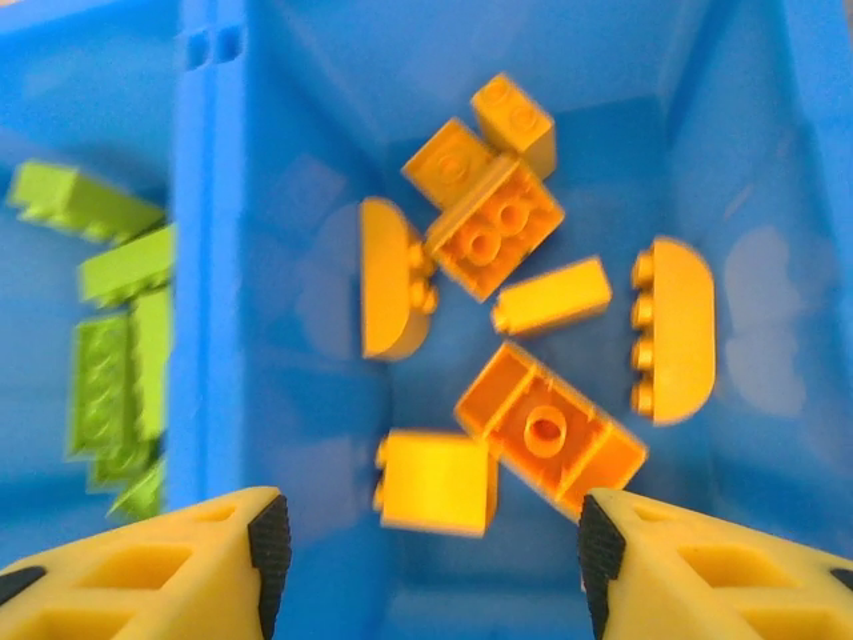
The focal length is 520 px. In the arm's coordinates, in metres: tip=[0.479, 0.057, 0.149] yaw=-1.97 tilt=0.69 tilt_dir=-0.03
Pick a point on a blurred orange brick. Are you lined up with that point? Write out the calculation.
Blurred orange brick: pixel (433, 483)
Going straight down, the gripper lands at: (506, 464)
Offset right in the picture ≈ -0.028 m
Offset up in the picture ≈ -0.009 m
Picture right, in the arm's axes = (cos(yaw), sin(yaw)) = (cos(-1.97), sin(-1.97)) = (-0.389, -0.921)
Picture up, in the arm's axes = (-sin(yaw), cos(yaw)) = (0.921, -0.389)
Move = offset right × picture right + offset up × picture up = -0.028 × (-0.389, -0.921) + (-0.009) × (0.921, -0.389) = (0.003, 0.029) m
Goal = tip + move = (0.479, 0.057) + (0.003, 0.029) = (0.482, 0.086) m
Distance to move = √(0.003² + 0.029²) = 0.029 m
Lined up (within 0.02 m)? 0.029 ≥ 0.02, so no
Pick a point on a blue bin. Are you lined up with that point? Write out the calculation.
Blue bin: pixel (200, 267)
Going straight down, the gripper lands at: (506, 464)
Offset right in the picture ≈ -0.069 m
Offset up in the picture ≈ 0.055 m
Picture right, in the arm's axes = (cos(yaw), sin(yaw)) = (cos(-1.97), sin(-1.97)) = (-0.389, -0.921)
Picture up, in the arm's axes = (-sin(yaw), cos(yaw)) = (0.921, -0.389)
Move = offset right × picture right + offset up × picture up = -0.069 × (-0.389, -0.921) + 0.055 × (0.921, -0.389) = (0.077, 0.042) m
Goal = tip + move = (0.479, 0.057) + (0.077, 0.042) = (0.556, 0.099) m
Distance to move = √(0.077² + 0.042²) = 0.088 m
Lined up (within 0.02 m)? 0.088 ≥ 0.02, so no
